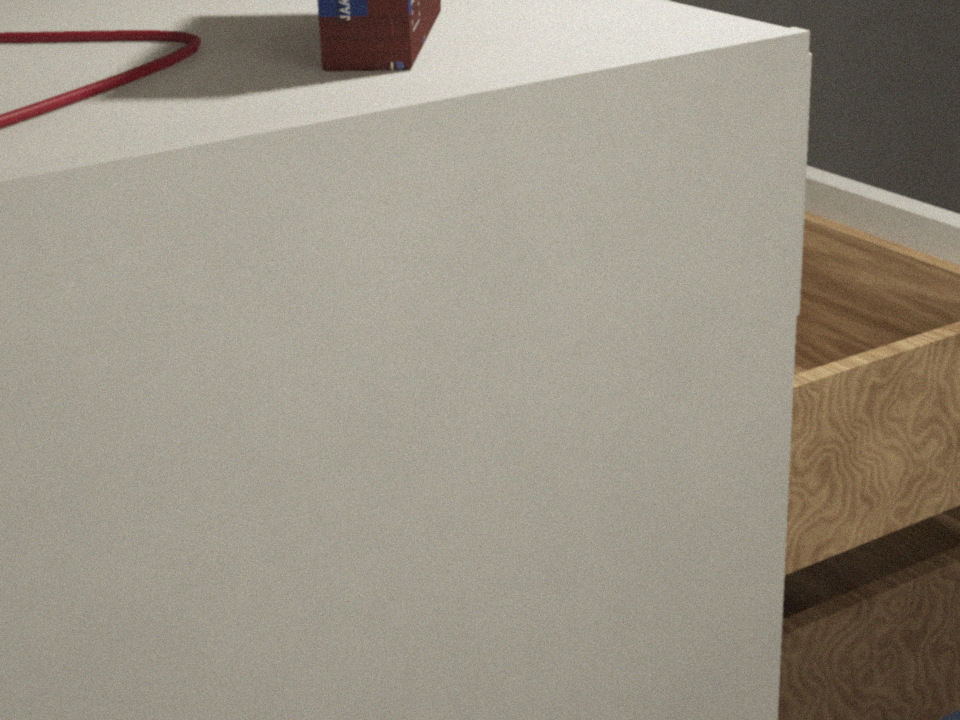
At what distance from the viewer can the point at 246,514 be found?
0.43m

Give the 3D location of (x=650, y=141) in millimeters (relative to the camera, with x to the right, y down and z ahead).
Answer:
(50, -64, 470)

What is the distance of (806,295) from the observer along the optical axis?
0.73 metres

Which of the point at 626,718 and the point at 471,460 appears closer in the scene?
the point at 471,460

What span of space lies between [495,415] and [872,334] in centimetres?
28.7

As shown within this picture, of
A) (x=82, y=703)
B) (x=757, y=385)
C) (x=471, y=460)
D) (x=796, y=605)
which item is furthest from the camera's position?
(x=796, y=605)

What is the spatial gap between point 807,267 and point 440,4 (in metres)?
0.26

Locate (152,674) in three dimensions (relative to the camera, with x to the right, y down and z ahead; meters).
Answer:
(-0.089, 0.085, 0.435)

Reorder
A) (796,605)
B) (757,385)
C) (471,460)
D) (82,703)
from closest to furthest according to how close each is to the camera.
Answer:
(82,703) < (471,460) < (757,385) < (796,605)

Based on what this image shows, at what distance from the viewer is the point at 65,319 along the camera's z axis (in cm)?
38.9

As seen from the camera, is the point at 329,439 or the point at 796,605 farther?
the point at 796,605

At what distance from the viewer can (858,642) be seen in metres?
0.62

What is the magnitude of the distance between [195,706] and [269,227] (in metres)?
0.14

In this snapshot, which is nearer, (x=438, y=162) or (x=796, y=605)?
(x=438, y=162)

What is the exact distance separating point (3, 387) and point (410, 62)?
15.1 cm

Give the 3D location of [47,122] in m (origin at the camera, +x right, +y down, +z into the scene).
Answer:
(-0.113, -0.062, 0.421)

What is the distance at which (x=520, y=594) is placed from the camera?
50.0 cm

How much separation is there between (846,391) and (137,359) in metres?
0.27

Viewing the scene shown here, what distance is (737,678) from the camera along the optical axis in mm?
569

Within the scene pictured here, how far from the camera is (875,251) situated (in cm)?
68.9

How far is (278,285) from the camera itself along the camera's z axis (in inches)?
16.46

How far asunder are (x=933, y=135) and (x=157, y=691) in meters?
1.45

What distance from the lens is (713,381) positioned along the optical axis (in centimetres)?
51.5
